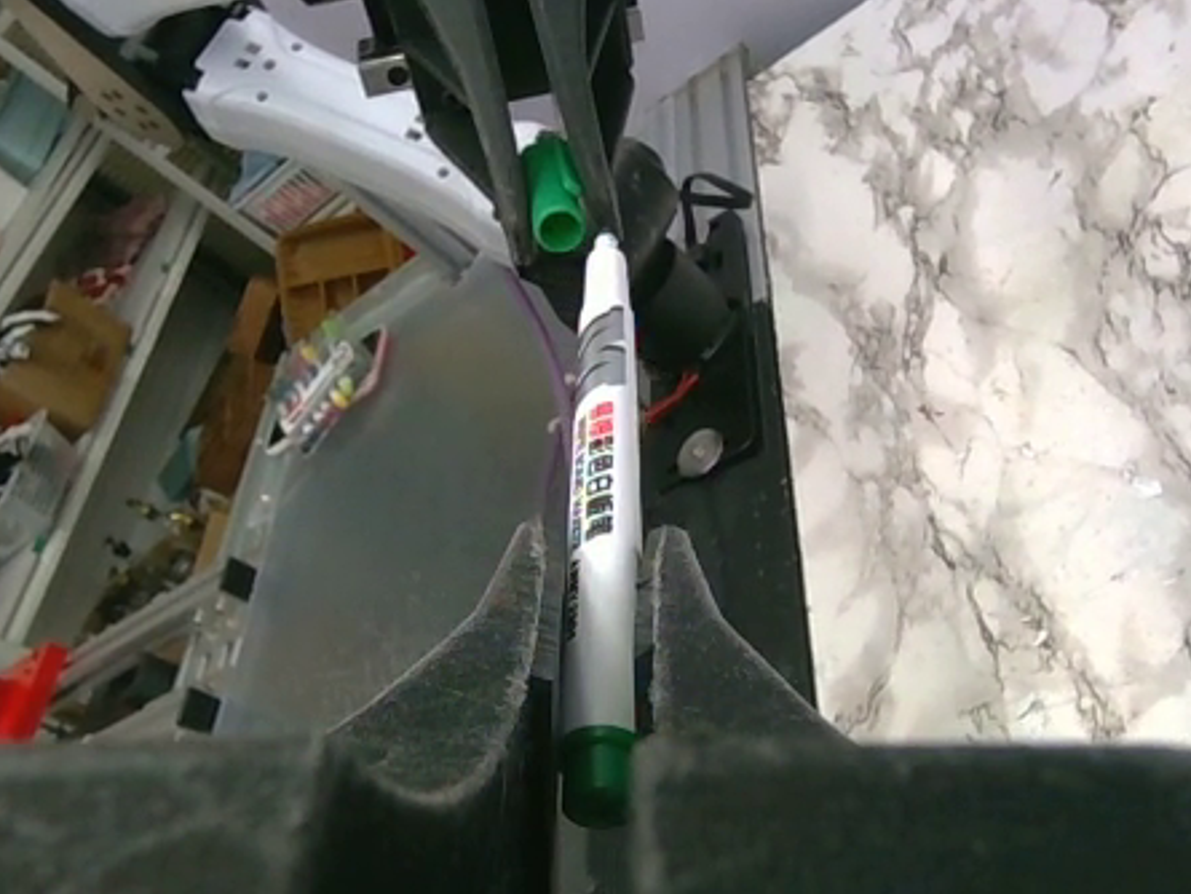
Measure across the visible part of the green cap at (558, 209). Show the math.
Physical span ≈ 2.7 cm
Opposite edges: (546, 134), (565, 253)
Span in pixels = √((565 − 546)² + (253 − 134)²) = 121 px
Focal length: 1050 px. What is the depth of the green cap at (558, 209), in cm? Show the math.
Depth = focal length × physical span / span in pixels = 1050 × 2.7 / 121 = 23.4 cm
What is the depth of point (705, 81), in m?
0.804
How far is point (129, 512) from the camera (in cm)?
225.2
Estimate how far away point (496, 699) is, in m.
0.086
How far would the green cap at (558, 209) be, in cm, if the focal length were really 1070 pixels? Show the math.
Depth = focal length × physical span / span in pixels = 1070 × 2.7 / 121 = 23.9 cm
